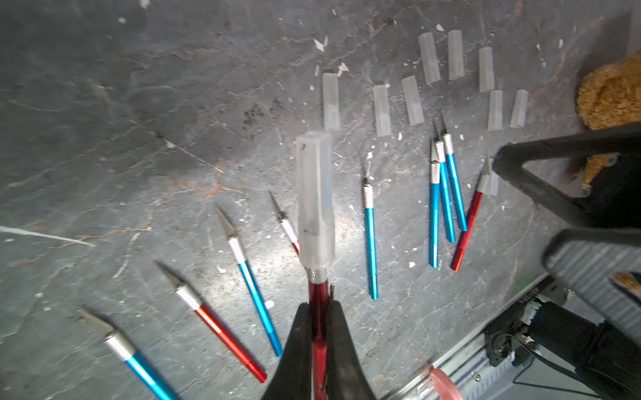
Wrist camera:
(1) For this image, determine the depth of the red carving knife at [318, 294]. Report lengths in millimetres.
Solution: It's roughly 78 millimetres from the lens.
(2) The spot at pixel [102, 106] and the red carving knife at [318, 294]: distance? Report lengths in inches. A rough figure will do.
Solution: Best guess: 6 inches.
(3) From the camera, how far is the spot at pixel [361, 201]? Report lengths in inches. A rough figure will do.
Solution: 8 inches.
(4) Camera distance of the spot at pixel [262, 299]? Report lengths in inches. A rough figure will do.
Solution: It's roughly 7 inches from the lens.
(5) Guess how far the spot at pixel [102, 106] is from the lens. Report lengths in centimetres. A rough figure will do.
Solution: 13 centimetres or so.
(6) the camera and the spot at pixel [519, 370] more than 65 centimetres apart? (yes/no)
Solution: No.
